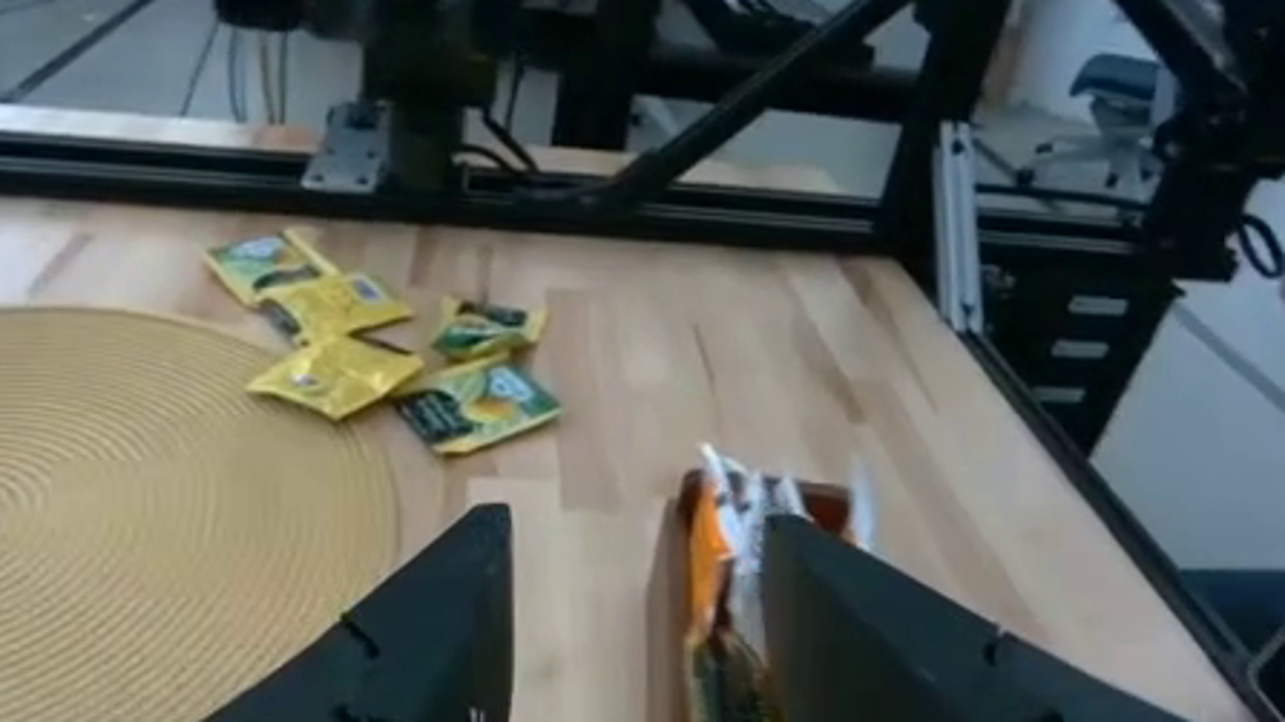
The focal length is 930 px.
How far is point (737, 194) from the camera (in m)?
0.729
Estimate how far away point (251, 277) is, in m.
0.575
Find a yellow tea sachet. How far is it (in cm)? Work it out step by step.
Pixel: (478, 404)
Endpoints: (415, 428), (533, 381)
Apparent span = sqrt((533 - 415)**2 + (428 - 381)**2) = 127 px
True span ~ 6.9 cm
Distance = focal length * true span / apparent span = 930 * 6.9 / 127 = 50.5 cm
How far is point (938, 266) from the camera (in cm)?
66.0
